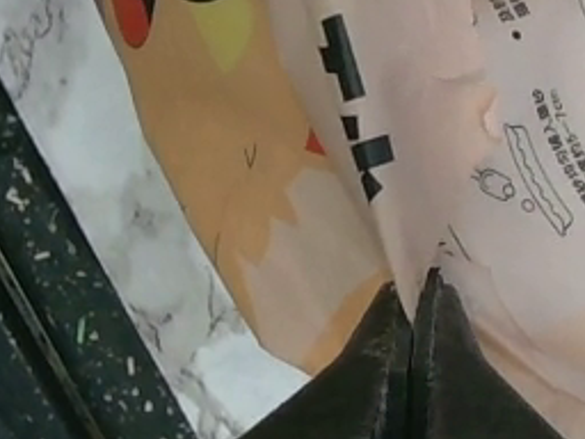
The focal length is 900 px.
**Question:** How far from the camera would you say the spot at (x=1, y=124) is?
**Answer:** 31.2 cm

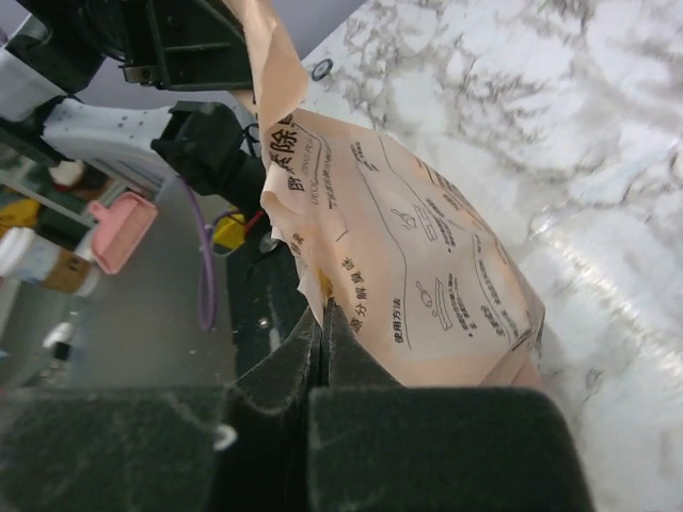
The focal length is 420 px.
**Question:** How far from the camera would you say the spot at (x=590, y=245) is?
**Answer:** 27.7 cm

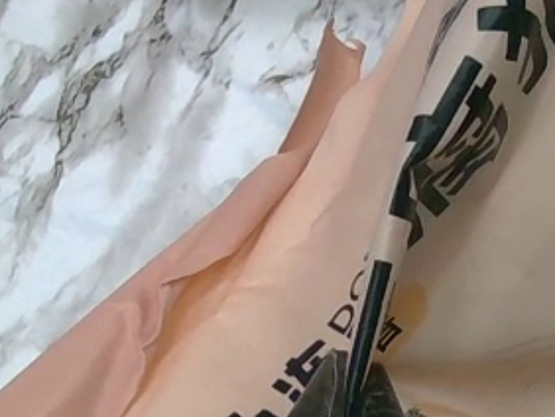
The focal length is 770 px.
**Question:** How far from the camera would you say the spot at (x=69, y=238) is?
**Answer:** 30.8 cm

